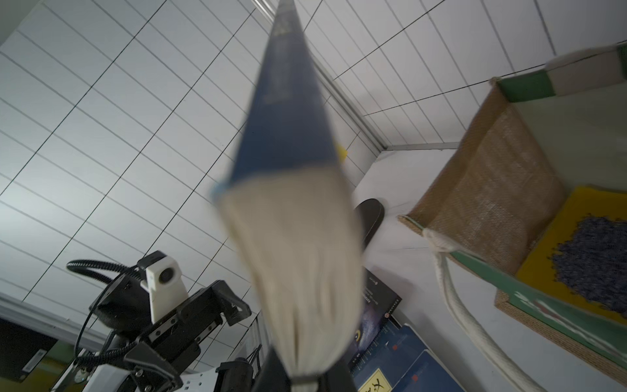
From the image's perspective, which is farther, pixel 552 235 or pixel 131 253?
pixel 131 253

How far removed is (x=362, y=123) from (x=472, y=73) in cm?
42.1

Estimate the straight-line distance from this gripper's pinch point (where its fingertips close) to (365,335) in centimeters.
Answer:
36.6

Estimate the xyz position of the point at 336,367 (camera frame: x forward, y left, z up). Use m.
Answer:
(0.063, -0.009, -0.046)

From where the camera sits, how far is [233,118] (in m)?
0.692

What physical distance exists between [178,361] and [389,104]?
725 millimetres

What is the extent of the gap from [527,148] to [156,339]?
51.4 cm

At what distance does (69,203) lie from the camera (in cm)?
58.3

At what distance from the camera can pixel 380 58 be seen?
547mm

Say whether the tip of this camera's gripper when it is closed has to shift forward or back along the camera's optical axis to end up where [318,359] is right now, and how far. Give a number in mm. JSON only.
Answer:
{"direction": "back", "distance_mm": 28}

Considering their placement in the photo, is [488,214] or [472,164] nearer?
[472,164]

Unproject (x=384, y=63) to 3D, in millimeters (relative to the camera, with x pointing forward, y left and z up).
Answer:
(549, -199, 309)

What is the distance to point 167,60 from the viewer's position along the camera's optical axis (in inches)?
24.12

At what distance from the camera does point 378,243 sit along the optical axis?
569 millimetres

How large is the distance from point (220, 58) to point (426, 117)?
0.615 metres

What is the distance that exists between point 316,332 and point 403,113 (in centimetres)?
69.7

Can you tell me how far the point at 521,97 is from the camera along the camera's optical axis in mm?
234

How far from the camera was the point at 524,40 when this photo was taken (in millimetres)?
333

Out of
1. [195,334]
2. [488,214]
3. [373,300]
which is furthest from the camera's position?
[373,300]

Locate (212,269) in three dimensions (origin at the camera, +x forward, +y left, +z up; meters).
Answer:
(0.737, 0.309, -0.231)

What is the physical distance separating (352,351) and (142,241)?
642 mm

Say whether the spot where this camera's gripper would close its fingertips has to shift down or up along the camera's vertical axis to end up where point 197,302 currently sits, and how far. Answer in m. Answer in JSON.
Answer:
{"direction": "down", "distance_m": 0.096}

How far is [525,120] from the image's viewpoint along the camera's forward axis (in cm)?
25.2

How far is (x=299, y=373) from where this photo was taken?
62 mm

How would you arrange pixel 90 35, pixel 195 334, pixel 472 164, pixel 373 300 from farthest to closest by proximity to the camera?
pixel 90 35, pixel 373 300, pixel 195 334, pixel 472 164

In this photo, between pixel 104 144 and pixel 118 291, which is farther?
pixel 104 144

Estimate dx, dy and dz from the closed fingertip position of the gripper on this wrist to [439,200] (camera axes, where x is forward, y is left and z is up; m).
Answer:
(0.146, -0.147, 0.046)
